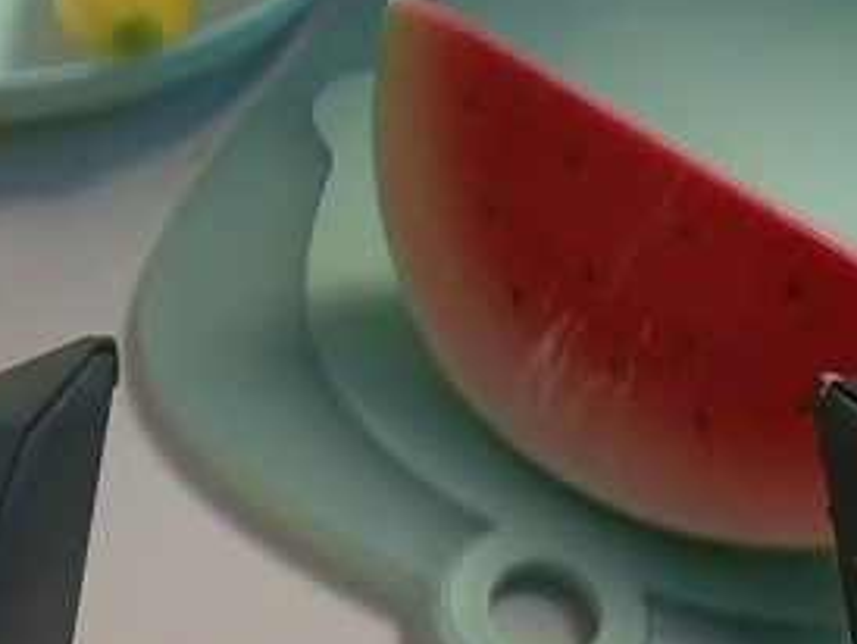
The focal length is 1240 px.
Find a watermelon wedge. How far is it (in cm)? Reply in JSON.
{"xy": [623, 307], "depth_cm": 20.6}
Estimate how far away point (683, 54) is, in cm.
33.5
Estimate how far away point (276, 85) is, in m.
0.315
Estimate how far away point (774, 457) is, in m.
0.195
